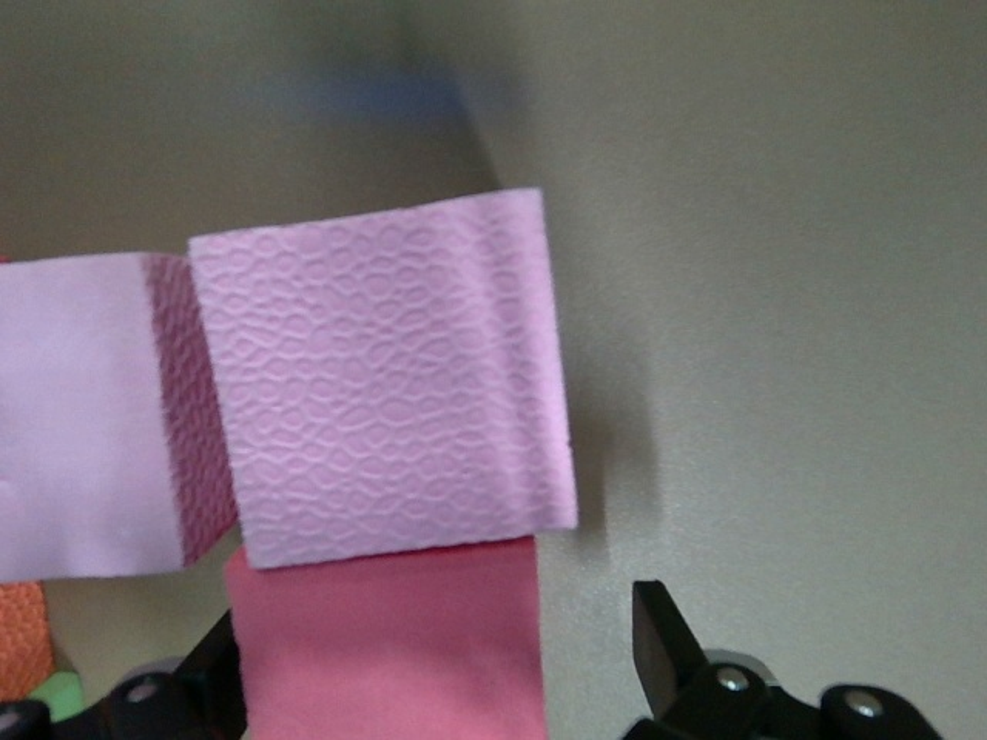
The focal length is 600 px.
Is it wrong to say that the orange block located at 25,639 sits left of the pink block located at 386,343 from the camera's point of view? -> no
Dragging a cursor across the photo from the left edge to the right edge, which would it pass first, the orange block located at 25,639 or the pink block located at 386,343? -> the orange block
